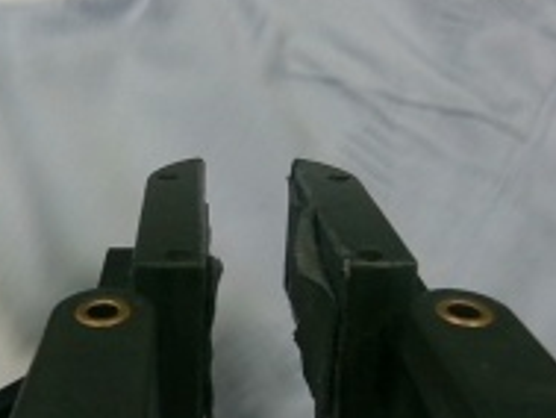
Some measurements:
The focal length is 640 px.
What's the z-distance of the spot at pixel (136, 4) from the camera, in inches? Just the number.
11.9

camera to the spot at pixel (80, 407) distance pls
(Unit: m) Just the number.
0.060

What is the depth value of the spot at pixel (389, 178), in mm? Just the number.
231

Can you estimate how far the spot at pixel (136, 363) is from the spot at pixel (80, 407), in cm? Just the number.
0.8

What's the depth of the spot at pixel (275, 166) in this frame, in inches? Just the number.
9.2

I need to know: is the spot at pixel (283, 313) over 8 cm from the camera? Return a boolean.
true

